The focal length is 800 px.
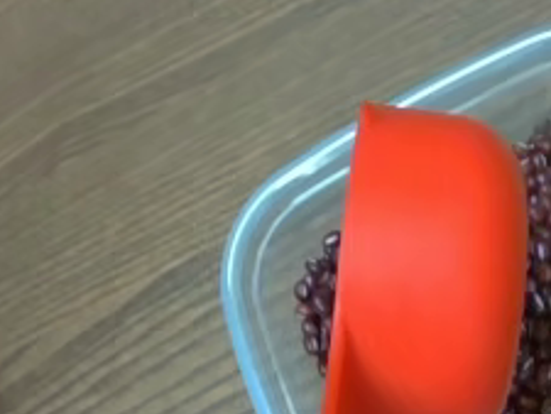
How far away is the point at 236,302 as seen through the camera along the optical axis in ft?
0.840

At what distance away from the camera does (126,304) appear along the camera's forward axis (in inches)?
14.53

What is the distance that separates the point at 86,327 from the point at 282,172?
0.519ft

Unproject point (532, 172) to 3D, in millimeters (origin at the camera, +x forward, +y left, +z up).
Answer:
(267, -87, 12)

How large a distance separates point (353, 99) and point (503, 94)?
0.341ft

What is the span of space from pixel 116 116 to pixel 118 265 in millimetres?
77

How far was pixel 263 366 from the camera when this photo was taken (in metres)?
0.248

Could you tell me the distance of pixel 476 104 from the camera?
25.3 centimetres

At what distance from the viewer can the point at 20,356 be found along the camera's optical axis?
15.23 inches

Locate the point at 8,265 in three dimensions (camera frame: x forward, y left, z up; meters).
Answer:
(0.408, 0.132, -0.030)

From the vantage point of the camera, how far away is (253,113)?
1.215 feet

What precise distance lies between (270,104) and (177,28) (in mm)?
72

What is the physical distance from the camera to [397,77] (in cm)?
34.3

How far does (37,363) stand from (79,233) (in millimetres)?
65

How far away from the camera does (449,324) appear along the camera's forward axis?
111 millimetres

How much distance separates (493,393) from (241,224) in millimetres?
156

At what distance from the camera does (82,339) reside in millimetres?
374

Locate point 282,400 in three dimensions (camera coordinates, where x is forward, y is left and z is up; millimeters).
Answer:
(245, -2, -61)
